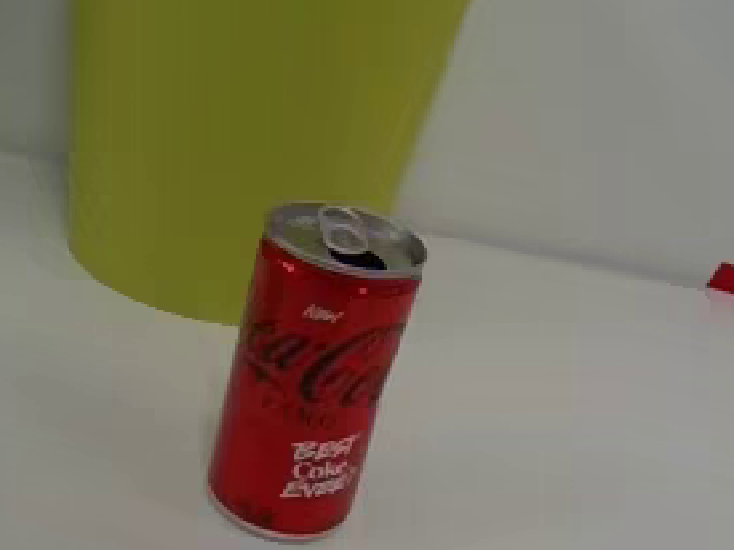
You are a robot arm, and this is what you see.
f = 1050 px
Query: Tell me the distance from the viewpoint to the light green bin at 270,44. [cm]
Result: 41.8
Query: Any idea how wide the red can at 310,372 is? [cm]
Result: 5.0
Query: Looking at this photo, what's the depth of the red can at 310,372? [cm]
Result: 32.2
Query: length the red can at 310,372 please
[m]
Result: 0.112
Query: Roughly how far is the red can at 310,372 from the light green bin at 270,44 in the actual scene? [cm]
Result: 15.9
